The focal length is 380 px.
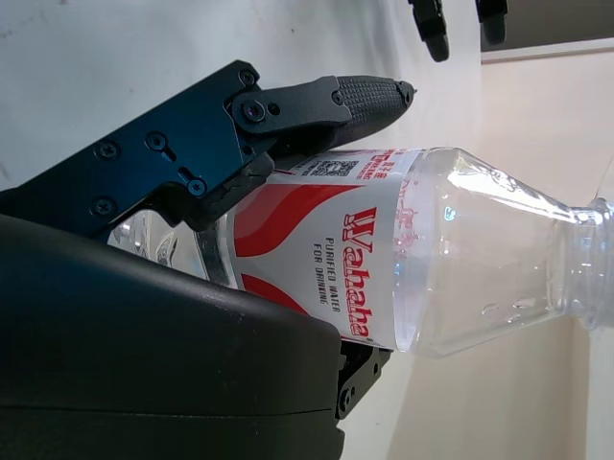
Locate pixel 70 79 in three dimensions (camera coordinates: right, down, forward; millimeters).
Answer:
(-88, -55, 135)

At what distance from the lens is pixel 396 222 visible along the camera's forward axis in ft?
0.282

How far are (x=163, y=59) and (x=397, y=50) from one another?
0.307 meters

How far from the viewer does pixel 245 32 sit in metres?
0.203

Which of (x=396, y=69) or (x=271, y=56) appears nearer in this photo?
(x=271, y=56)

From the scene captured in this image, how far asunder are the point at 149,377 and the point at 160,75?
0.148 meters

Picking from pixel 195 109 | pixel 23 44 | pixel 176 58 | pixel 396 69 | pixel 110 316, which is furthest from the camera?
pixel 396 69

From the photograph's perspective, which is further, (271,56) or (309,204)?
(271,56)

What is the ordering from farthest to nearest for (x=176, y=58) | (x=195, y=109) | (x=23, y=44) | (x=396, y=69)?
(x=396, y=69), (x=176, y=58), (x=23, y=44), (x=195, y=109)

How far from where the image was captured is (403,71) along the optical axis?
42.7 centimetres

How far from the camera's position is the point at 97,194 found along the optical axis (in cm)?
6.8

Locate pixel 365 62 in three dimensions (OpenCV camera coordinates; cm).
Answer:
(4.5, -15.2, 33.8)

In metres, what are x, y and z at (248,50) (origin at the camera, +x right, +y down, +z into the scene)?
(-0.037, -0.100, 0.208)

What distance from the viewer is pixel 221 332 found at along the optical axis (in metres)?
0.063

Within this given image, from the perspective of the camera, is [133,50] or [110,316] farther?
[133,50]

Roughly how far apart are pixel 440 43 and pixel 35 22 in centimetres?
38.0

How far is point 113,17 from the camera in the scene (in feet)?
0.474

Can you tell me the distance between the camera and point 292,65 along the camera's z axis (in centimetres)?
24.3

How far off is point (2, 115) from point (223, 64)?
0.338 ft

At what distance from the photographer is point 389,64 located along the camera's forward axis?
38.7 cm

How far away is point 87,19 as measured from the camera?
13.7cm

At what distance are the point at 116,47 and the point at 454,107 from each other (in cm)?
63.5
